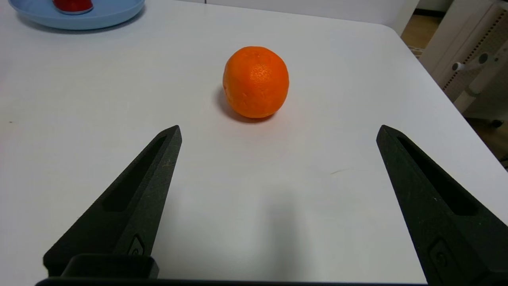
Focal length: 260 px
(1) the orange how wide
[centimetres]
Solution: ~7.0 centimeters
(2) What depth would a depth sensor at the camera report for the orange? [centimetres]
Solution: ~25.6 centimeters
